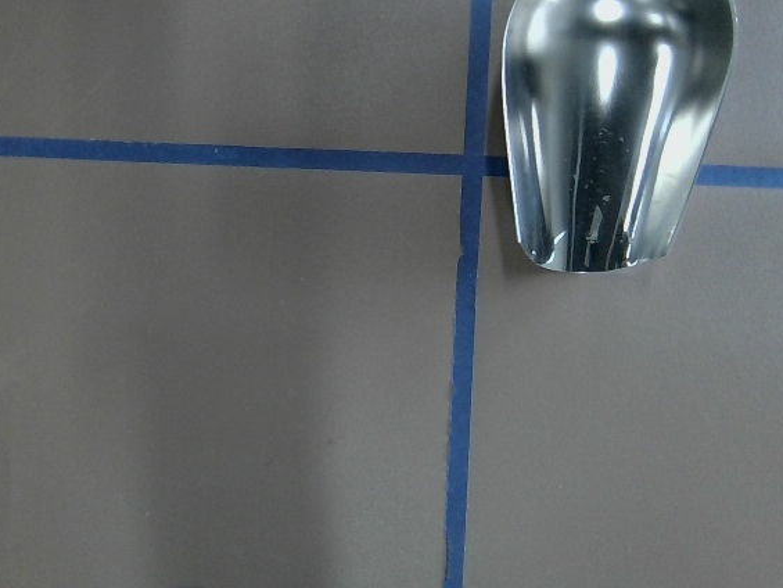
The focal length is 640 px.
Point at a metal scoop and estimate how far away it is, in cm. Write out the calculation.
Position in the image: (617, 50)
Opposite edges: (503, 76), (713, 121)
Size in the image = sqrt((713 - 503)**2 + (121 - 76)**2) = 215 px
Actual size ~ 9.4 cm
Depth = focal length * actual size / size in the image = 640 * 9.4 / 215 = 28.0 cm
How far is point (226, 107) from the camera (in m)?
0.32
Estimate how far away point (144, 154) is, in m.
0.32
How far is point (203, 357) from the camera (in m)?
0.32
